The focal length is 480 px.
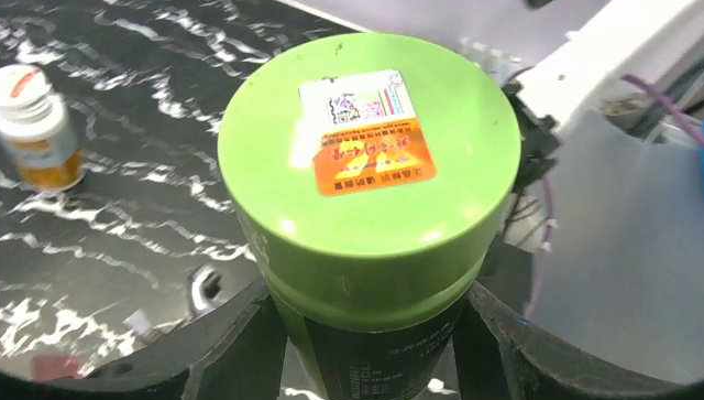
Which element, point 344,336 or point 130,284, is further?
point 130,284

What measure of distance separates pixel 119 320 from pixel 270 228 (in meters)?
0.383

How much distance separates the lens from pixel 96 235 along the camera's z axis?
16.83 inches

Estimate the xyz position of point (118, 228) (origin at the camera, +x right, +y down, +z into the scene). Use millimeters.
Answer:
(-209, 26, 436)

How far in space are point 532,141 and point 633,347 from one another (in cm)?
27.0

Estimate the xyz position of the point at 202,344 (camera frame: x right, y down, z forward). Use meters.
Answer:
(-0.027, 0.027, 0.088)

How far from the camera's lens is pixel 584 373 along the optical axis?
0.227ft

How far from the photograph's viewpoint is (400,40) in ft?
0.295

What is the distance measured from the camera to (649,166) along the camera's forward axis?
0.678 m

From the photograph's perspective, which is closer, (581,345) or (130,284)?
(130,284)

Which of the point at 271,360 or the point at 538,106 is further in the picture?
the point at 538,106

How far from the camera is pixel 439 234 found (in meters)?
0.066

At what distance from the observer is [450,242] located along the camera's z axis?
0.066 m

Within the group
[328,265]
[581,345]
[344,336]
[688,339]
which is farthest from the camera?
[688,339]

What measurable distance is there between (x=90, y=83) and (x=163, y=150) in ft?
0.376

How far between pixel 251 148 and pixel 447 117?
1.25 inches

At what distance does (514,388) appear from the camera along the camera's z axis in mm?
78

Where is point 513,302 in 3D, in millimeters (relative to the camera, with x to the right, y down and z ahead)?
(171, 108, 490)

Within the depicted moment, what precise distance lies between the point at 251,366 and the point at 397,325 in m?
0.038

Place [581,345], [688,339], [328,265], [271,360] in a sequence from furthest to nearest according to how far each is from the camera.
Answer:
[688,339] → [581,345] → [271,360] → [328,265]

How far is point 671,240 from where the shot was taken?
0.603 metres

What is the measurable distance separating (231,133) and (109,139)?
0.468m

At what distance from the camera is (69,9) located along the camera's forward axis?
572mm
